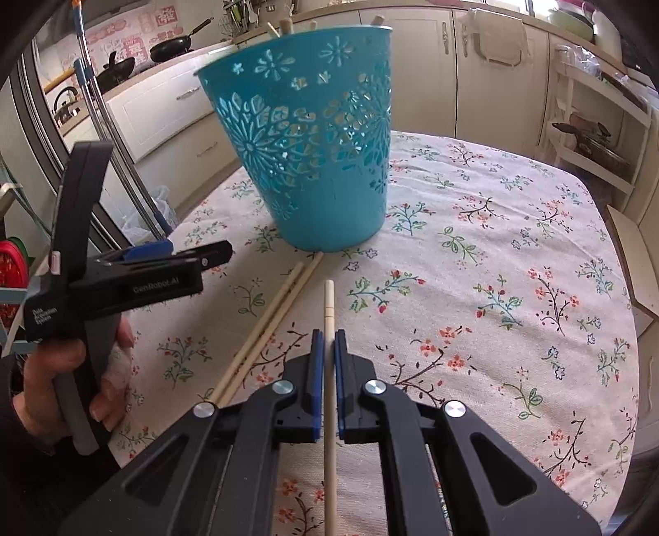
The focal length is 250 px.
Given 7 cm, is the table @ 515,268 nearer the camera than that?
no
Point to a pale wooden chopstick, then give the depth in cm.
328,305, 14 cm
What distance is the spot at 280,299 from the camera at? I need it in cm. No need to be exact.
18 cm
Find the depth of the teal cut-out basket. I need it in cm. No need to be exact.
13 cm
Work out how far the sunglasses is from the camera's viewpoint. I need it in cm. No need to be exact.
no sunglasses in this image
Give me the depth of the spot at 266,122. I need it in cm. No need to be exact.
11 cm
